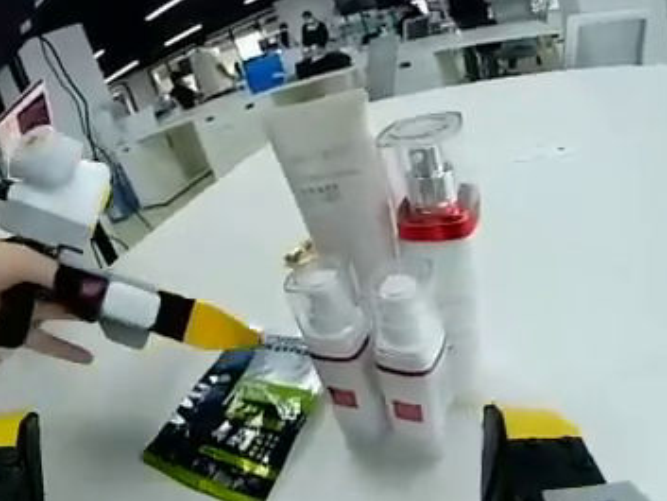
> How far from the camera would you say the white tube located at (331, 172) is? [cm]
19.8 cm
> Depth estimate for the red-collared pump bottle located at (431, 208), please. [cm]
17.7 cm
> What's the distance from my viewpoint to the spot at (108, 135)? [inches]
132.3 in
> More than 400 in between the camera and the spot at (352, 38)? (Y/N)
N
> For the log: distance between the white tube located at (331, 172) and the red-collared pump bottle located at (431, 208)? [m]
0.054 m
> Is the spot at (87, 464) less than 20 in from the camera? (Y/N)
Y
